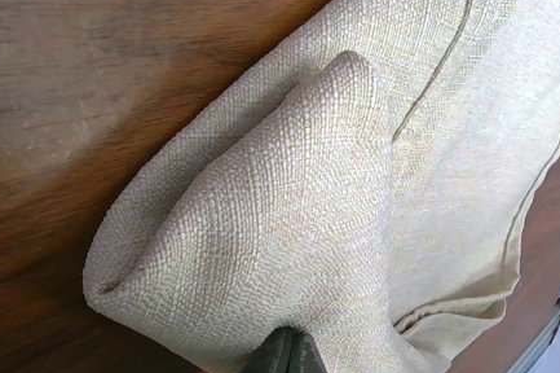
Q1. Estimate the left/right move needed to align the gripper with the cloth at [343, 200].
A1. From here, 14 mm to the right.

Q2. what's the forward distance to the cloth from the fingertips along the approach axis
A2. Still 12 mm.

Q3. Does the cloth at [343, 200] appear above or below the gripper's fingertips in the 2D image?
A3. The cloth at [343, 200] appears above the gripper's fingertips in the 2D image.

